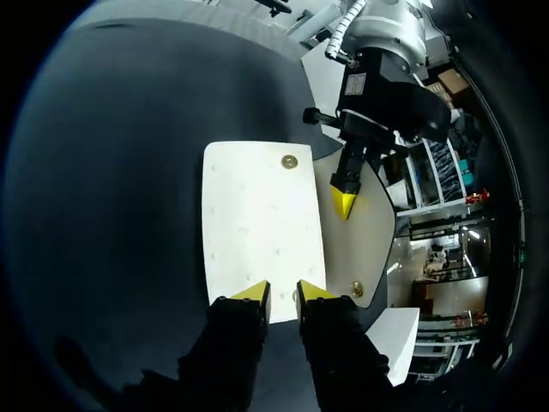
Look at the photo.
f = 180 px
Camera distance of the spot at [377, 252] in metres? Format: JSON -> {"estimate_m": 0.16}
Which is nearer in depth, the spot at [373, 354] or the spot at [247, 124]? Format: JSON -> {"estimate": "spot at [373, 354]"}
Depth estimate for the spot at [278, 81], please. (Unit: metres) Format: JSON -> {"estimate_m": 0.37}
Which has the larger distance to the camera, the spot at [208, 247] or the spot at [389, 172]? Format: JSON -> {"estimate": "spot at [389, 172]"}
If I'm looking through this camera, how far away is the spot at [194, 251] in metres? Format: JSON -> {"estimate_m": 0.20}
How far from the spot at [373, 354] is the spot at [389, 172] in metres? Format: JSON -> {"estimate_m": 3.23}
